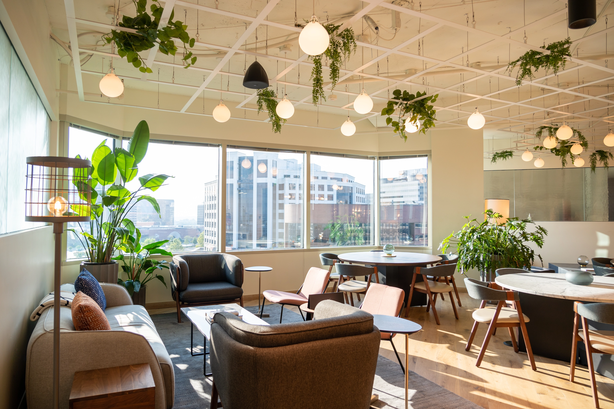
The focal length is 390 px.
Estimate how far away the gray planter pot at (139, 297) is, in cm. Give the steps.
Edges: (143, 285), (142, 306)
Physical size ≈ 31.0 cm
Size in the image = √((143 − 142)² + (306 − 285)²) = 21 px
Depth = focal length × physical size / size in the image = 390 × 31.0 / 21 = 575.7 cm
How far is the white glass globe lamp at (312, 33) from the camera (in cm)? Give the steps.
Edges: (323, 27), (304, 52)
Physical size ≈ 23.6 cm
Size in the image = √((323 − 304)² + (52 − 27)²) = 31 px
Depth = focal length × physical size / size in the image = 390 × 23.6 / 31 = 296.9 cm
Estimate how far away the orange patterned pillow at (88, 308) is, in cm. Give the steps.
Edges: (71, 318), (107, 318)
Physical size ≈ 24.8 cm
Size in the image = 107 − 71 = 36 px
Depth = focal length × physical size / size in the image = 390 × 24.8 / 36 = 268.7 cm
